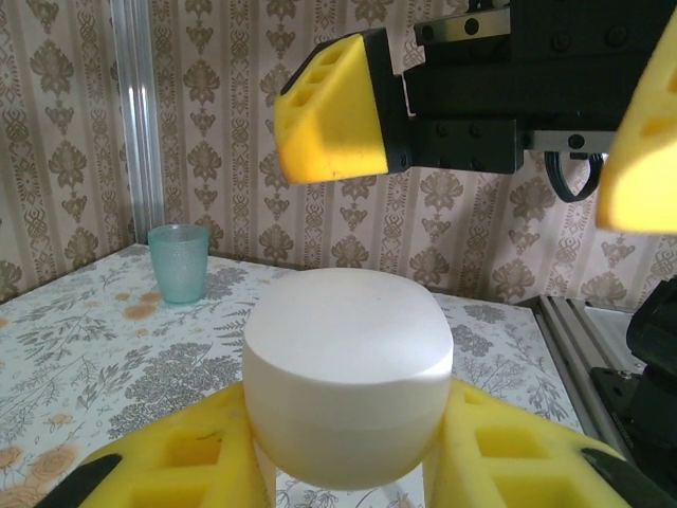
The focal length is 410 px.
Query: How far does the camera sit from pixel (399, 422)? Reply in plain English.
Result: Around 0.064 meters.
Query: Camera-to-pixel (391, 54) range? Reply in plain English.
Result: Somewhere near 0.621 meters.
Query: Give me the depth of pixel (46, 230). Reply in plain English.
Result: It's roughly 0.603 meters from the lens.
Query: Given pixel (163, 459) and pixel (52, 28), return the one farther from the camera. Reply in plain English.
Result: Pixel (52, 28) is the more distant one.
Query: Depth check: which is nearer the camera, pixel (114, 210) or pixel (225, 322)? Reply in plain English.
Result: That would be pixel (225, 322).
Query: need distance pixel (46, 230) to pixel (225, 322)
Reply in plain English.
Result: Roughly 0.318 meters.
